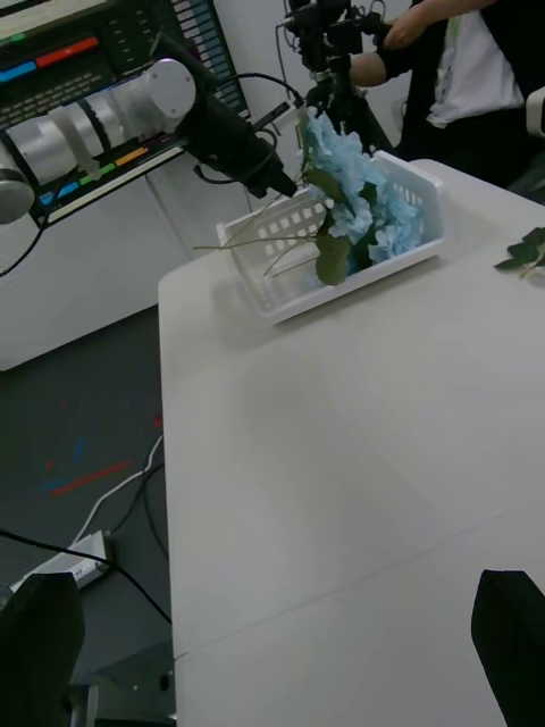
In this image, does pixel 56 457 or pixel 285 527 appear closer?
pixel 285 527

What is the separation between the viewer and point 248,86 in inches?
83.73

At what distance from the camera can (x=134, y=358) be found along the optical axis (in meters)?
2.35

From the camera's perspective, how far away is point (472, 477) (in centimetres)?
45.2

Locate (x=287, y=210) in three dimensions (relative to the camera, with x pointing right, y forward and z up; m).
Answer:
(0.042, 0.900, 0.312)

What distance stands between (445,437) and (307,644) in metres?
0.26

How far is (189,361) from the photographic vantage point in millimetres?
793

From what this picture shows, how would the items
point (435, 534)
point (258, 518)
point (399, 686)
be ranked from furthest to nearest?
point (258, 518), point (435, 534), point (399, 686)

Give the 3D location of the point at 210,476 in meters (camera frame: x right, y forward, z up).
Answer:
(-0.073, 0.579, -0.145)

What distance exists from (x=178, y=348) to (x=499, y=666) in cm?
78.5

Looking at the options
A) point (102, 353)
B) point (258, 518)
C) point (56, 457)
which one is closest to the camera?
point (258, 518)

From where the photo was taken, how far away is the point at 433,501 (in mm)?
448

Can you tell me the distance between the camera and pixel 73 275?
2.47 meters

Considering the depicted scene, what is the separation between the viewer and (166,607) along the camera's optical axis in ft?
4.16

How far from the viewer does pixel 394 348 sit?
0.63 metres

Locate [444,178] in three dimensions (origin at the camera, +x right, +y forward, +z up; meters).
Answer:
(0.383, 0.956, 0.402)

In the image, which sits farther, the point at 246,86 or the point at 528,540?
the point at 246,86

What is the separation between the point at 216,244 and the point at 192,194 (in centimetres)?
31.1

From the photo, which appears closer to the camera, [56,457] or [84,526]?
[84,526]

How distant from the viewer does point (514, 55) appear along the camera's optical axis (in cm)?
120.1

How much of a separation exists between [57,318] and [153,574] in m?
1.78

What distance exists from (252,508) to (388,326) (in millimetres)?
336

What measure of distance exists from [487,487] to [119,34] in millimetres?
2013
